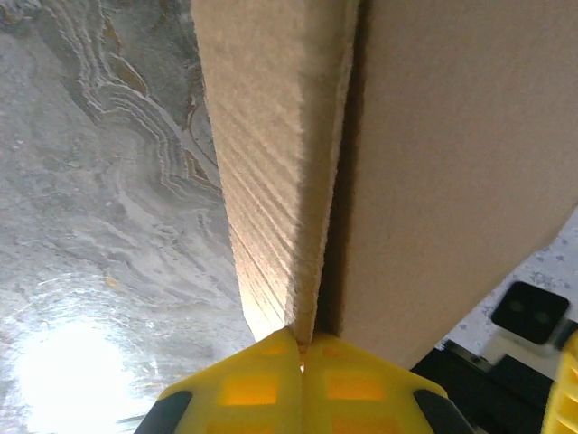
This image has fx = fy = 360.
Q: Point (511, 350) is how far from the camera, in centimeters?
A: approximately 25 centimeters
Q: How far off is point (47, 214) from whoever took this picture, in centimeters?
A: approximately 14 centimeters
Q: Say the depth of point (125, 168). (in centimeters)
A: approximately 14 centimeters
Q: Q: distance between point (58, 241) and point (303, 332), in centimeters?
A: approximately 12 centimeters
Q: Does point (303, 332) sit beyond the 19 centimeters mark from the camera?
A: no
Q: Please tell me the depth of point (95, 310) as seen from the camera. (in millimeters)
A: approximately 197 millimeters
